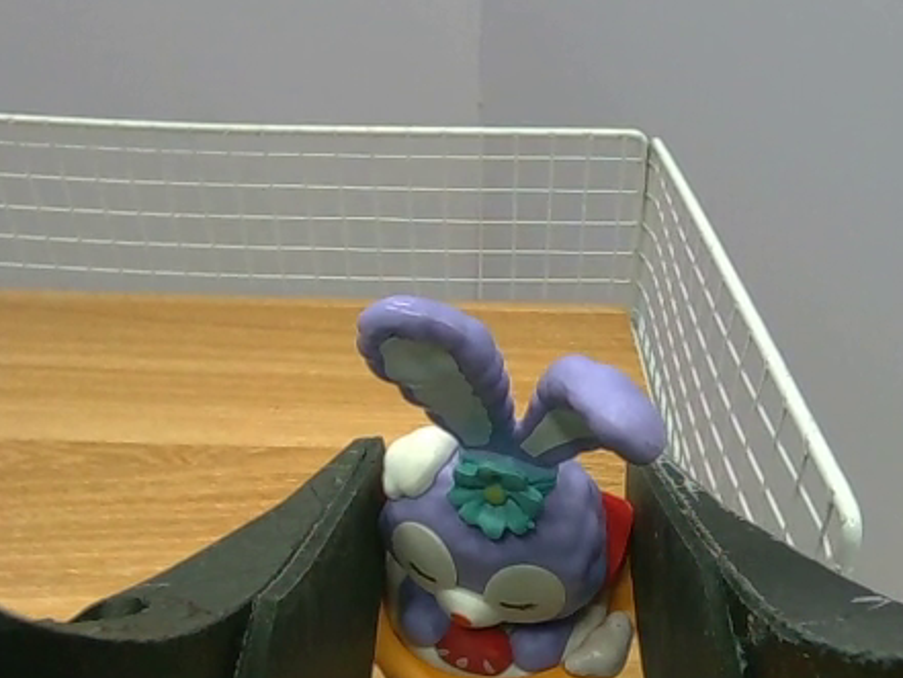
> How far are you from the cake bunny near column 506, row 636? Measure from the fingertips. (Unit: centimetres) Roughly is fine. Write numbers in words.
three centimetres
